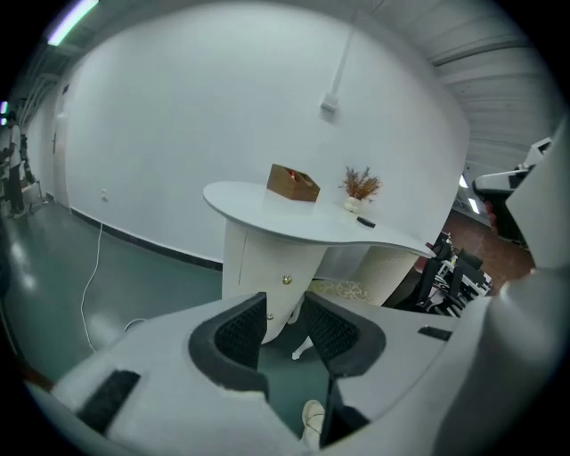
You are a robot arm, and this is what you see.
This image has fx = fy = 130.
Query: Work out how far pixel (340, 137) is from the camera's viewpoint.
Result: From where the picture was taken, pixel (340, 137) is about 722 millimeters away.
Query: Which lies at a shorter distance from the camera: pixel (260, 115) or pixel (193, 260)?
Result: Between pixel (260, 115) and pixel (193, 260), the lens is nearest to pixel (260, 115).
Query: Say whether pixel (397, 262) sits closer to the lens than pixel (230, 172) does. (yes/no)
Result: yes
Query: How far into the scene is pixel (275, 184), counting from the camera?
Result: Relative to the camera, pixel (275, 184) sits at a depth of 570 millimeters.
